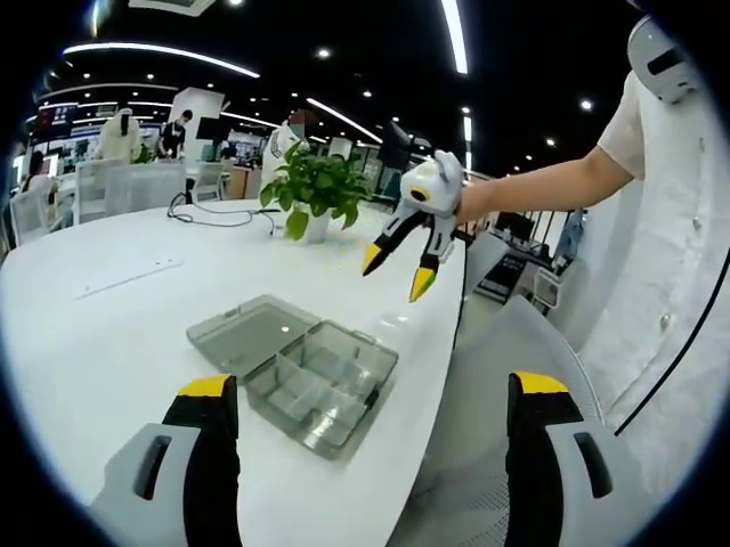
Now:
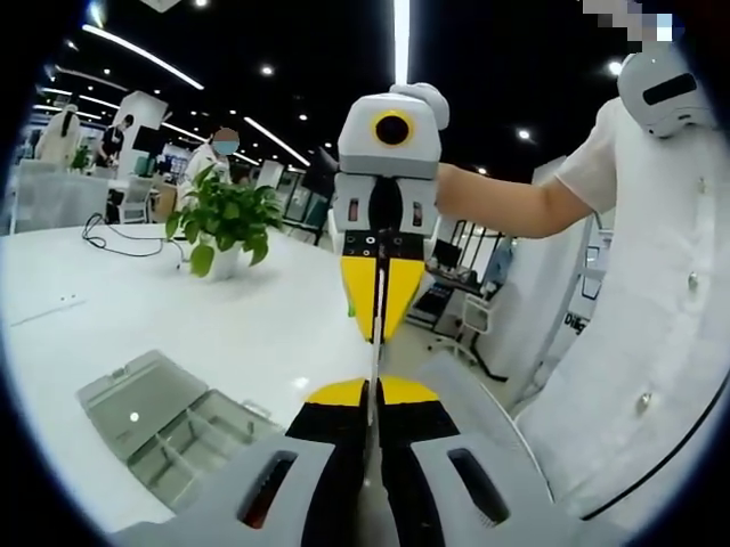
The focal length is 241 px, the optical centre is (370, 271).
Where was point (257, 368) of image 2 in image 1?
[357, 311]
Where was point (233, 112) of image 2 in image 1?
[295, 94]
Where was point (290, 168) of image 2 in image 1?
[359, 143]
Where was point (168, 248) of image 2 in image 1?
[257, 219]
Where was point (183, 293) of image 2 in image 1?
[280, 253]
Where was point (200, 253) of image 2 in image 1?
[295, 219]
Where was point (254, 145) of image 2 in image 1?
[320, 124]
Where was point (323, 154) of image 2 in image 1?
[394, 127]
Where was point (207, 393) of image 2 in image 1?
[320, 324]
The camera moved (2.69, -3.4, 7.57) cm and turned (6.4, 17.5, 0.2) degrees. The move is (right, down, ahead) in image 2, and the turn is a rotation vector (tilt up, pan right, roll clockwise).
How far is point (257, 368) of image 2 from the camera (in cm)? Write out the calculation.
Same point in image 1: (357, 311)
Lens distortion: too large to triangulate
Estimated depth ~ 34.4 cm
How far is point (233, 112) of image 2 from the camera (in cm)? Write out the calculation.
Same point in image 1: (295, 94)
Lens distortion: too large to triangulate
Estimated depth ~ 367.9 cm
